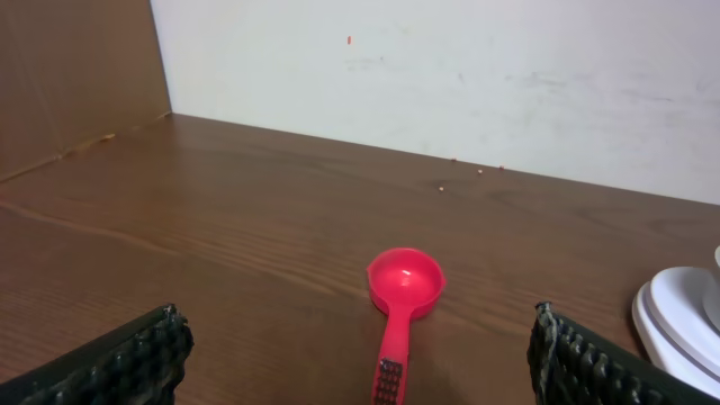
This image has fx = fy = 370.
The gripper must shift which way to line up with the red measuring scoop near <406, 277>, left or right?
right
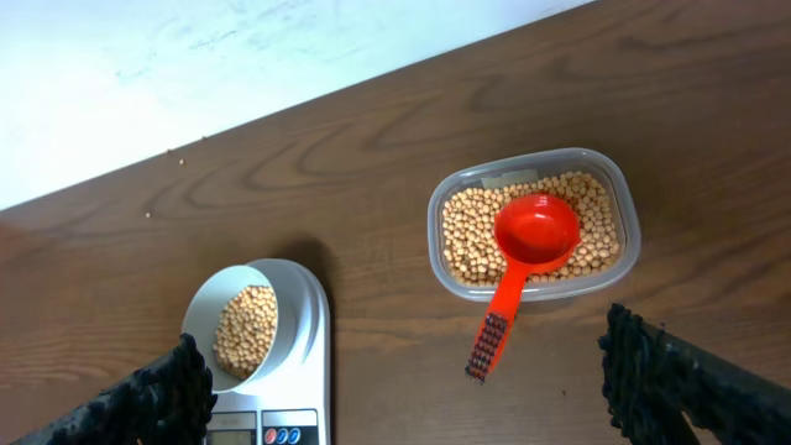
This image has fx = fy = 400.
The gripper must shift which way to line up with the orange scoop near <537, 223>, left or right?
right
